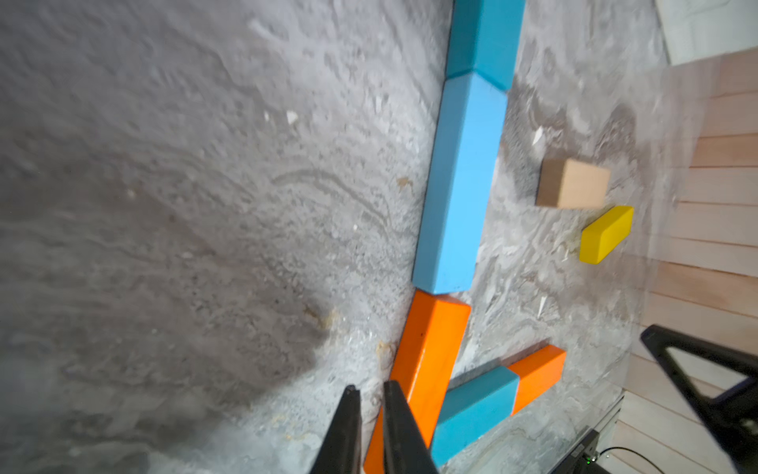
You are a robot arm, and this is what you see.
After a 20mm push forward along its pointing axis, is the end effector still shy of the orange bar at 438,316? Answer in JSON.
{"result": true}
right of the claw: the tan block at 572,181? Answer in JSON.
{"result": true}
Tell me the along-axis distance from the gripper's tips to the tan block at 572,181. Answer in millimeters. Answer in JSON.
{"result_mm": 112}
Approach-axis distance from fingertips to the yellow block at 604,234, please. Answer in millimeters. Answer in JSON.
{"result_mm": 152}
Is the yellow block at 604,234 left or right of the gripper, and by how much? Answer in millimeters. Answer in JSON. Positive means right.
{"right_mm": 208}
